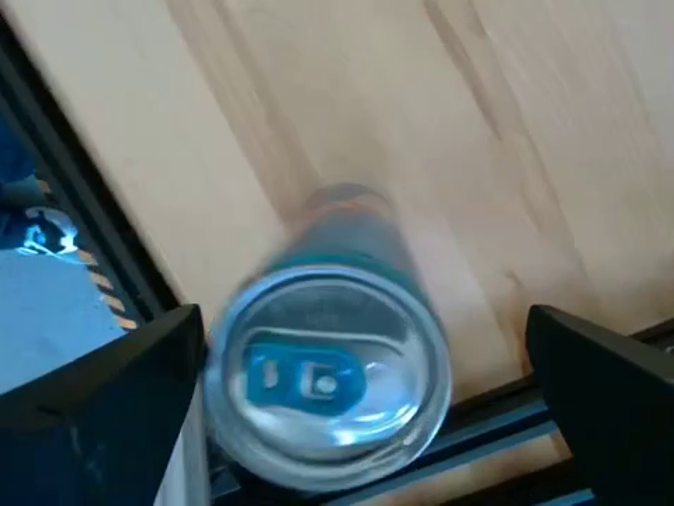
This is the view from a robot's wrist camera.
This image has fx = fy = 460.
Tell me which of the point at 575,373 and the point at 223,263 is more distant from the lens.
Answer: The point at 223,263.
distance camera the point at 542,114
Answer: 0.203 m.
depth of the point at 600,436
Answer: 0.085 m.
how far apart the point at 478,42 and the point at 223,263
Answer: 0.158 m.
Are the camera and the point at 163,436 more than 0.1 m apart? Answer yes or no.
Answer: No.
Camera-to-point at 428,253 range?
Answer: 0.223 m.
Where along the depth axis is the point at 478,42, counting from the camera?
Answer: 0.198 m.
